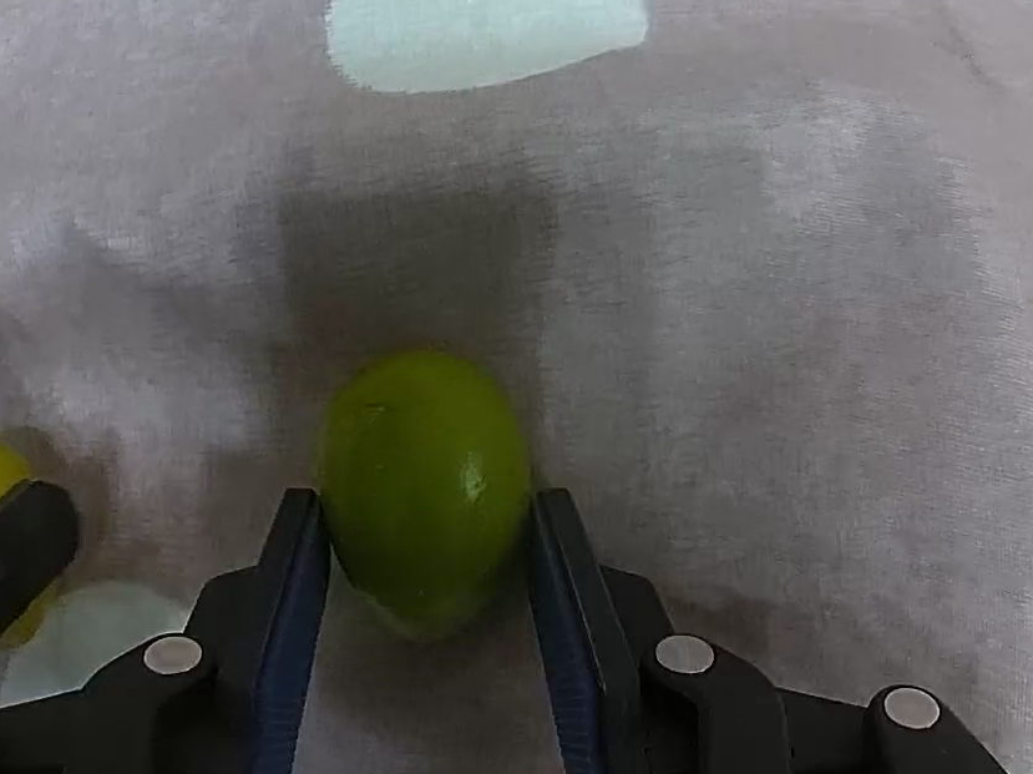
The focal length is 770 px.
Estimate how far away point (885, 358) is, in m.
0.098
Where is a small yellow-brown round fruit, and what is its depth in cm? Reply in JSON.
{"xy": [425, 480], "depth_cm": 10.6}
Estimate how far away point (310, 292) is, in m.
0.134
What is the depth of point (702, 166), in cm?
11.7
